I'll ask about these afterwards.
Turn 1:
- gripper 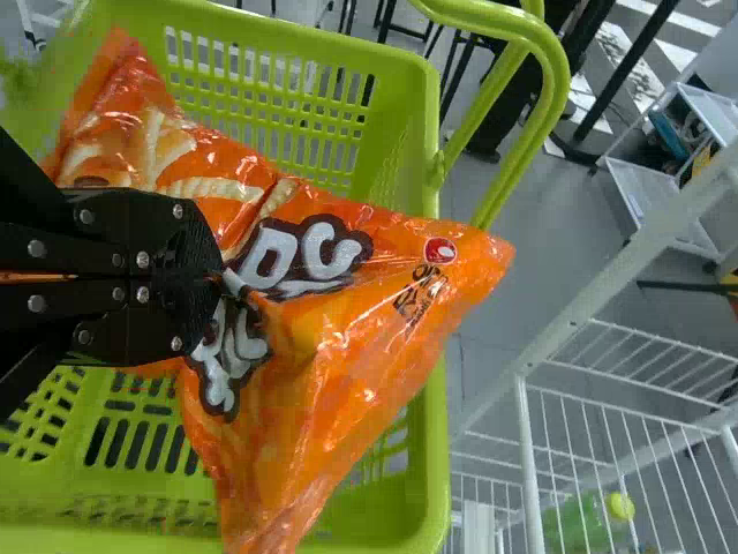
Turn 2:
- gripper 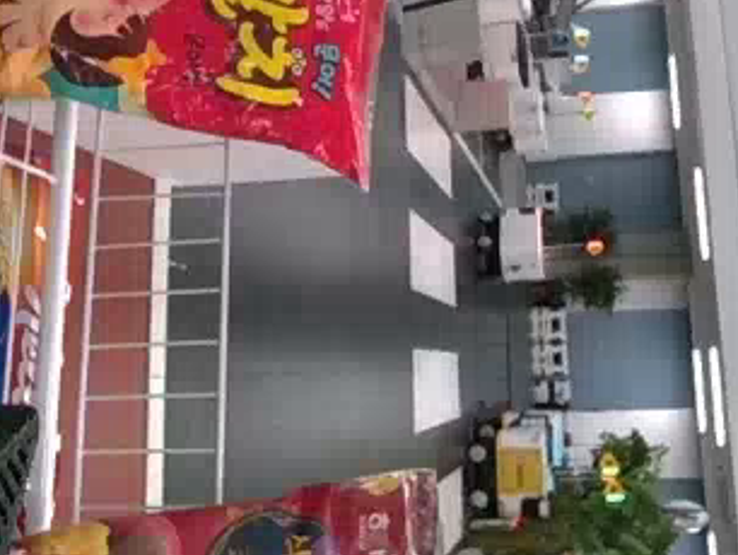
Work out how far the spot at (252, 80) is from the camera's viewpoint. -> approx. 47.3 centimetres
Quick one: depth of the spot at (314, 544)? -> approx. 45.0 centimetres
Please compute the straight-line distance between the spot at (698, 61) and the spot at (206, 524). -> approx. 31.9 centimetres
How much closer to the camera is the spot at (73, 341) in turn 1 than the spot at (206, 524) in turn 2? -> 33.9 centimetres
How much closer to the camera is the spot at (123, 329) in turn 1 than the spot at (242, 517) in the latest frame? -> 33.0 centimetres
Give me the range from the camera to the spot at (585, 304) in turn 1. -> approx. 39.8 centimetres
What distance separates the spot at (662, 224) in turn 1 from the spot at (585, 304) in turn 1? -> approx. 9.5 centimetres
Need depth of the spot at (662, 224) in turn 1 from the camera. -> approx. 33.2 centimetres
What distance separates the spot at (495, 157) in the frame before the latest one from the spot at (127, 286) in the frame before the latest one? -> approx. 211.4 centimetres
